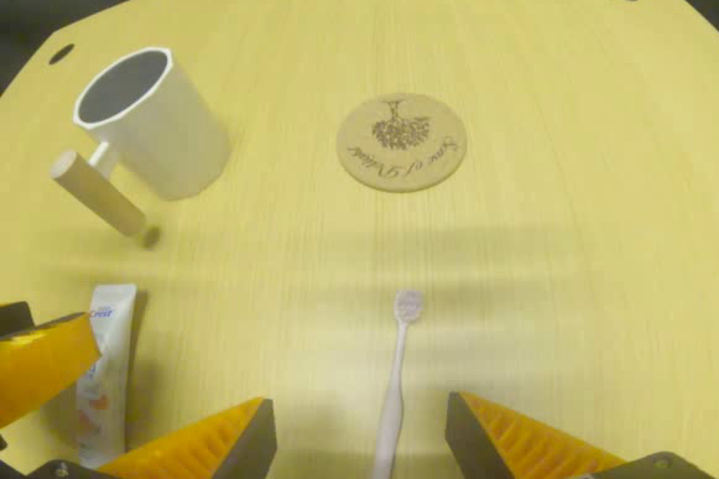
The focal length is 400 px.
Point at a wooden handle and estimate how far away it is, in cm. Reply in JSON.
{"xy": [73, 173], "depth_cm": 18.2}
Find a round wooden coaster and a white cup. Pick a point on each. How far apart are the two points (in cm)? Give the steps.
Round wooden coaster: pixel (402, 133), depth ≈ 28.5 cm
White cup: pixel (139, 112), depth ≈ 19.9 cm
Offset in the image plane ≈ 16.2 cm
Depth offset = 28.5 - 19.9 = 8.6 cm
Total distance = √(offset in the image plane² + depth offset²) = √(16.2² + 8.6²) = 18.3 cm
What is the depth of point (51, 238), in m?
0.296
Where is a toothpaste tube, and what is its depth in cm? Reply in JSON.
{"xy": [100, 386], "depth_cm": 20.0}
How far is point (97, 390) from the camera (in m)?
0.197
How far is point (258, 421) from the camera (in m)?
0.130
